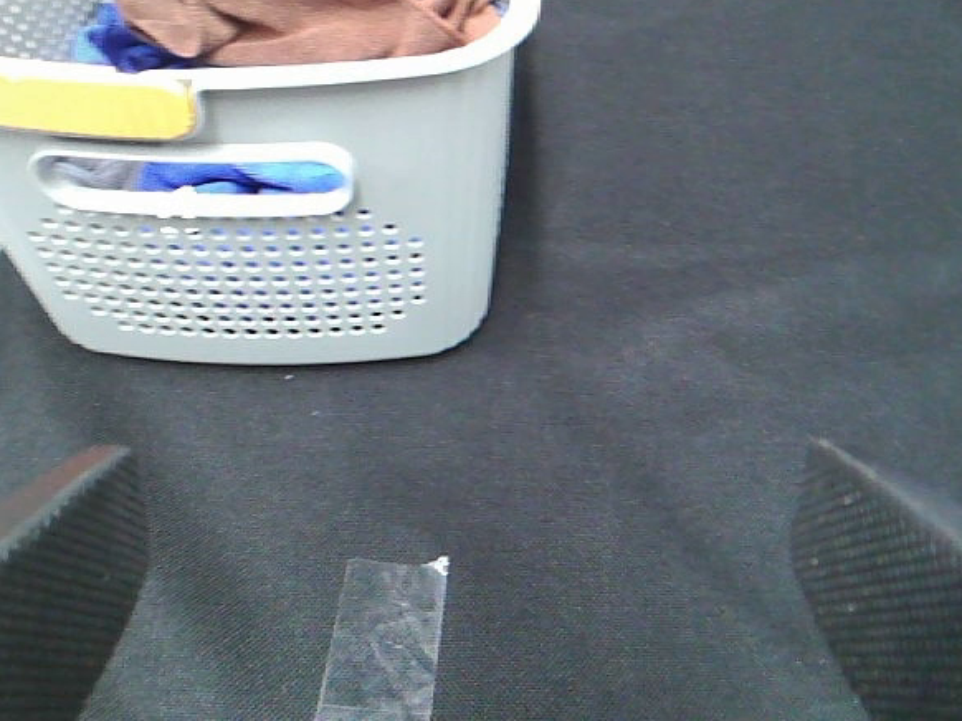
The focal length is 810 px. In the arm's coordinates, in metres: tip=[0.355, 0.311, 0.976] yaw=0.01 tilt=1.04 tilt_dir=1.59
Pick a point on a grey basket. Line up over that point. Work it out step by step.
Grey basket: at (278, 260)
Going straight down, the gripper lands: below the image
Offset right in the image ≈ -0.082 m
Offset up in the image ≈ 0.181 m
Image right, in the arm's axes = (cos(yaw), sin(yaw)) = (cos(0.01), sin(0.01)) = (1.000, 0.010)
Image up, in the arm's axes = (-sin(yaw), cos(yaw)) = (-0.010, 1.000)
Move = offset right × image right + offset up × image up = -0.082 × (1.000, 0.010) + 0.181 × (-0.010, 1.000) = (-0.084, 0.180) m
Goal = tip + move = (0.355, 0.311) + (-0.084, 0.180) = (0.271, 0.491) m
Length of the move = √((-0.084)² + 0.180²) = 0.199 m
Lined up before the move (within 0.02 m)? 0.199 ≥ 0.02, so no
